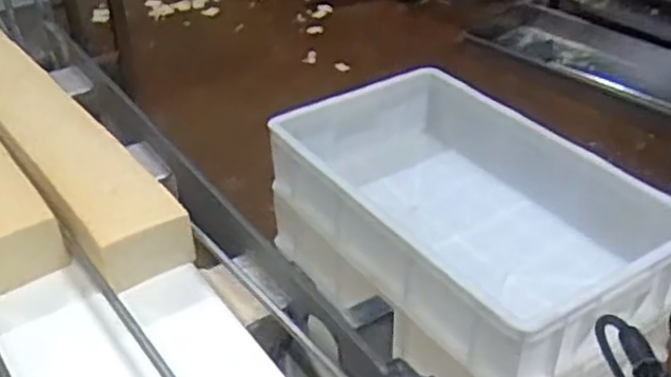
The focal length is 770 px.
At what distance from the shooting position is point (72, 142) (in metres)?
0.739

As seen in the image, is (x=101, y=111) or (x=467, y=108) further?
(x=467, y=108)

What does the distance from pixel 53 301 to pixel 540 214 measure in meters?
0.953

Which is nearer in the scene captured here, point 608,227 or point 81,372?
point 81,372

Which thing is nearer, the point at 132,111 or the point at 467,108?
the point at 132,111

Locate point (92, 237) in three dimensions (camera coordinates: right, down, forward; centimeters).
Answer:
(-19.9, 4.0, 62.6)

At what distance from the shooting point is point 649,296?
122.1 centimetres

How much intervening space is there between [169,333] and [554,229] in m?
0.887

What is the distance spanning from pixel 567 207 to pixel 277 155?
1.719ft

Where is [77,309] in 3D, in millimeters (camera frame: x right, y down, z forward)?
(-212, 99, 631)

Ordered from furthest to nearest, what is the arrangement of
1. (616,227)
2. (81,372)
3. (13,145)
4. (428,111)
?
(428,111)
(616,227)
(13,145)
(81,372)

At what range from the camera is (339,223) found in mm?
1332

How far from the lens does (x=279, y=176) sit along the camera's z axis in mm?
1482

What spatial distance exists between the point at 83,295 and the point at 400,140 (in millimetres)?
981

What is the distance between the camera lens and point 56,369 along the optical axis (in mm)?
608

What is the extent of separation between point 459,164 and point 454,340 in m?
0.411

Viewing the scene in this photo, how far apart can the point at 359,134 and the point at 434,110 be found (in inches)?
6.44

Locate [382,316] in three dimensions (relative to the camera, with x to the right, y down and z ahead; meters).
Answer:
(0.036, 0.098, 0.596)

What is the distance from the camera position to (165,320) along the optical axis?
0.649 m

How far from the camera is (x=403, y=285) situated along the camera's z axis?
123.4cm

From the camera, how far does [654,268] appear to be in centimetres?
117.7

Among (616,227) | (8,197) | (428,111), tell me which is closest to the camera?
(8,197)

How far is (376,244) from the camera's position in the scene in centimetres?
123.1
